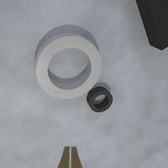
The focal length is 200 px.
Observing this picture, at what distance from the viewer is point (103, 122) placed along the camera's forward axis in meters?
0.444

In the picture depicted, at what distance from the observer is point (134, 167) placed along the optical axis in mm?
547

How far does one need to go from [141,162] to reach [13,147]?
343 millimetres

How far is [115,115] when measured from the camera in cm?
44.5

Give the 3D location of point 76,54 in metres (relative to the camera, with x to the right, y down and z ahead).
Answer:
(-0.013, -0.052, 0.357)

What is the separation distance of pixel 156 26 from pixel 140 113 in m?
0.208

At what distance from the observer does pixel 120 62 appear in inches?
15.39

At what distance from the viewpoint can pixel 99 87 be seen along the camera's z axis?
1.301 ft

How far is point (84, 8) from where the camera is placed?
32.6 centimetres

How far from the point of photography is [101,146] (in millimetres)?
475

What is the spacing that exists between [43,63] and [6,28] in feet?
0.250

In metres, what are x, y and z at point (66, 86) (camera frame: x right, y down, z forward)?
(-0.032, 0.005, 0.365)

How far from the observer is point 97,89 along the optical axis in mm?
389

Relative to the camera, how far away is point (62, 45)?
0.317 meters

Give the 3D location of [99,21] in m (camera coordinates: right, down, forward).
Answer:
(0.026, -0.106, 0.343)
